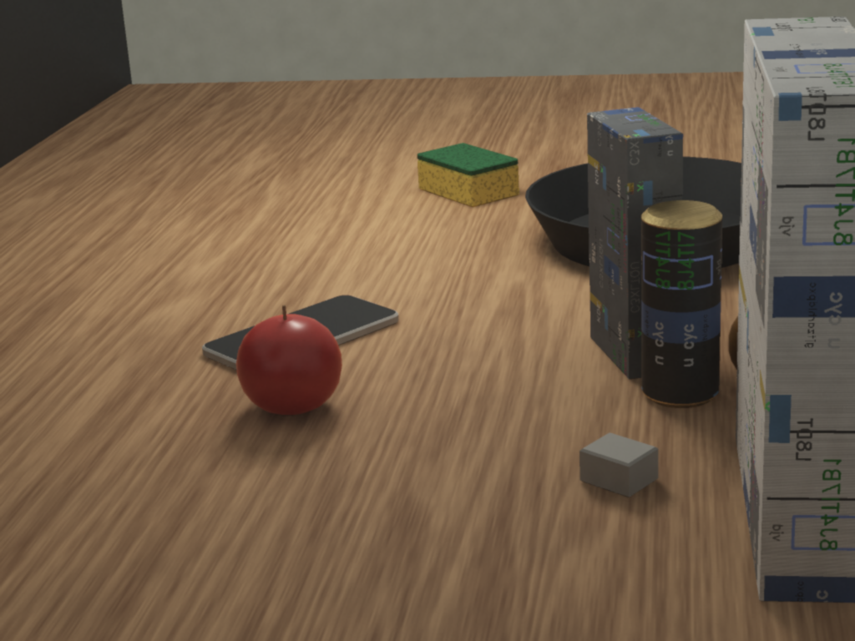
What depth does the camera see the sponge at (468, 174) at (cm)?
About 148.2cm.

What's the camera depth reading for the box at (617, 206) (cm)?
Approximately 105.4cm.

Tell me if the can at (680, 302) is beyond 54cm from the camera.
Yep.

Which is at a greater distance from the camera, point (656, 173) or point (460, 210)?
Point (460, 210) is the more distant one.

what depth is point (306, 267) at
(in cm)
About 135.0cm from the camera.

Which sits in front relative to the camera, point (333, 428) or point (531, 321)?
Point (333, 428), I think.

